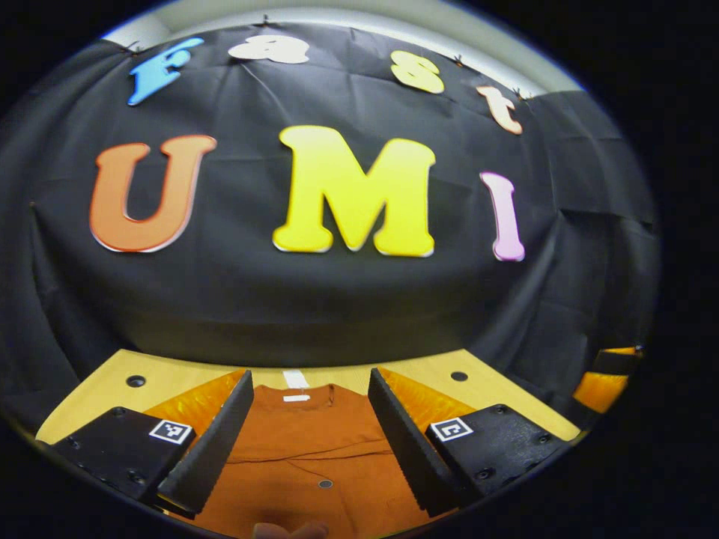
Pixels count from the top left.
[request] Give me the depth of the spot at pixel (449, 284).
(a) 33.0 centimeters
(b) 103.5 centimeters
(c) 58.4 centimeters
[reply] c
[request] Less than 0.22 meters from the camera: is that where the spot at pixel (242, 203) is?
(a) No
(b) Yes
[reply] a
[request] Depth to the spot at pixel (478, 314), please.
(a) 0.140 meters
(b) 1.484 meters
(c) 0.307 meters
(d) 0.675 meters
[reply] d
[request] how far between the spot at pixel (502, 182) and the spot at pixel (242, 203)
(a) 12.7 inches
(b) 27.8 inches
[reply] b
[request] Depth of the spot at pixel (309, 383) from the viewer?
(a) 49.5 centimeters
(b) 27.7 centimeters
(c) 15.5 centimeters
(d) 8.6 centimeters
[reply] a
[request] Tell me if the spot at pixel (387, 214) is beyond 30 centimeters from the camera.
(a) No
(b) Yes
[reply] b
